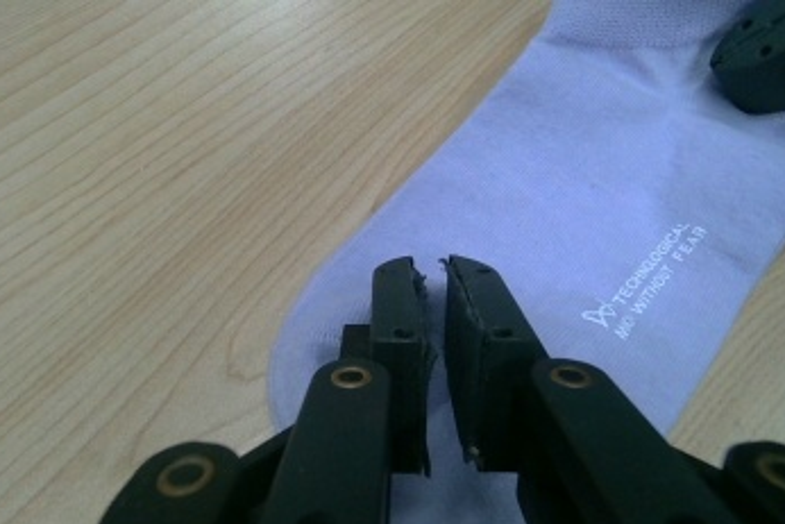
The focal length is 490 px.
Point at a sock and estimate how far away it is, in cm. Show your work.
Position in the image: (631, 196)
Endpoints: (443, 147), (707, 369)
Apparent size = √((707 − 443)² + (369 − 147)²) = 345 px
Real size ≈ 8.7 cm
Depth = focal length × real size / apparent size = 490 × 8.7 / 345 = 12.4 cm
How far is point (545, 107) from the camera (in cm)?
13.4
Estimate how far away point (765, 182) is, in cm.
12.1
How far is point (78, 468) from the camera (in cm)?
10.9
